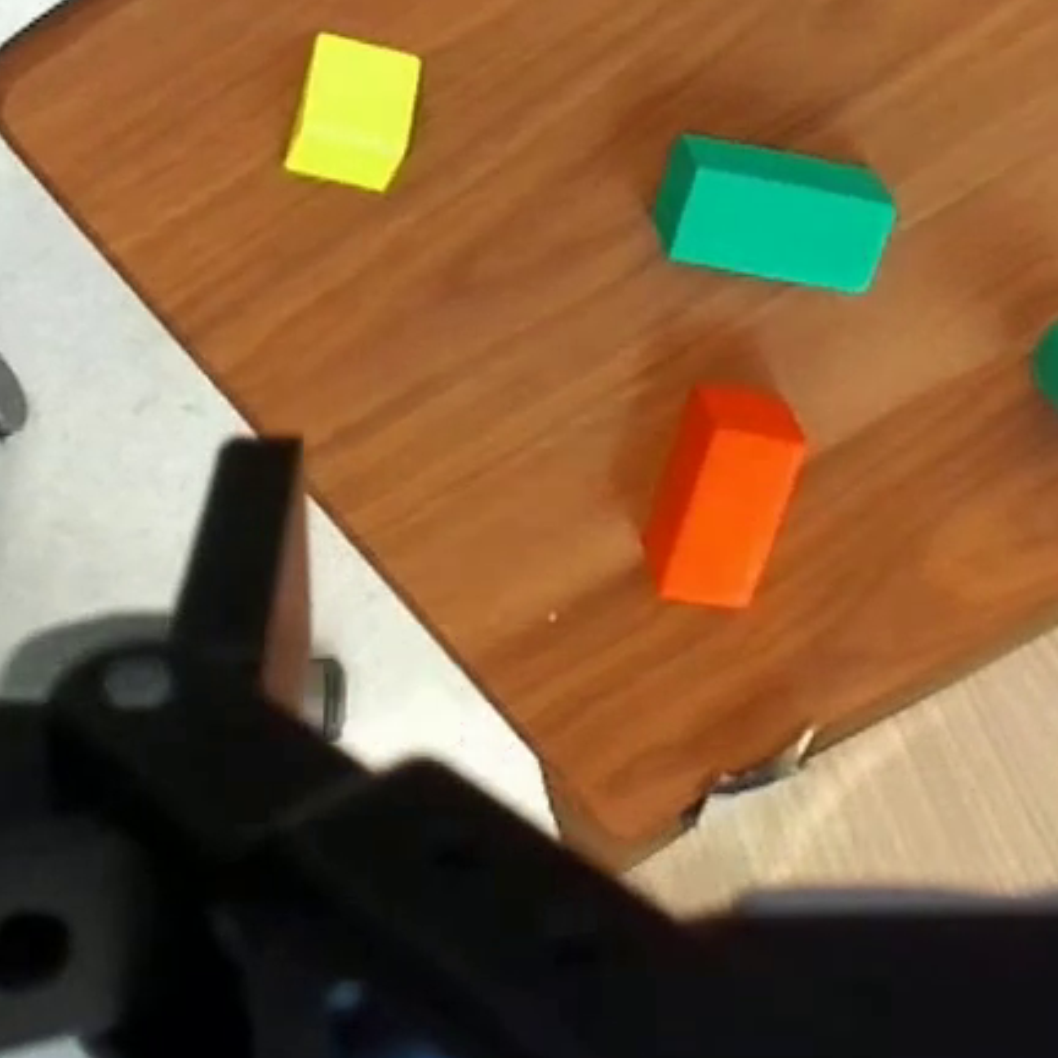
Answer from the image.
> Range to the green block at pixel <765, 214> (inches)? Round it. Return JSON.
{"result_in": 20}
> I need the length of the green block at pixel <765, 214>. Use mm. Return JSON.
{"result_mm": 66}
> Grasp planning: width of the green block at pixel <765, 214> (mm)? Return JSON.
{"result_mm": 36}
